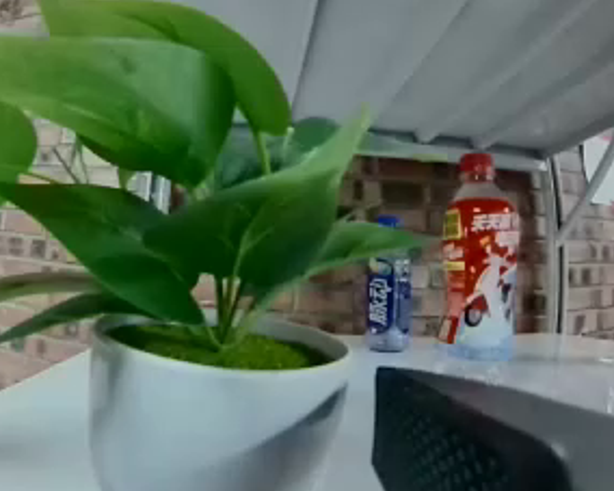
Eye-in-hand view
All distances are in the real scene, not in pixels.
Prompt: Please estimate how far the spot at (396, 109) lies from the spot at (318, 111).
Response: about 144 millimetres

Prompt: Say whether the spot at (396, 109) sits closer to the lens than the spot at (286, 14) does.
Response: no

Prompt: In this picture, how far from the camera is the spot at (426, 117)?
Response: about 641 millimetres

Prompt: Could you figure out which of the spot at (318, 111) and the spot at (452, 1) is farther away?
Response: the spot at (318, 111)

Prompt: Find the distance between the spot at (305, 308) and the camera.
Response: about 718 millimetres

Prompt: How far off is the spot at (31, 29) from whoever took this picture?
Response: about 614 millimetres

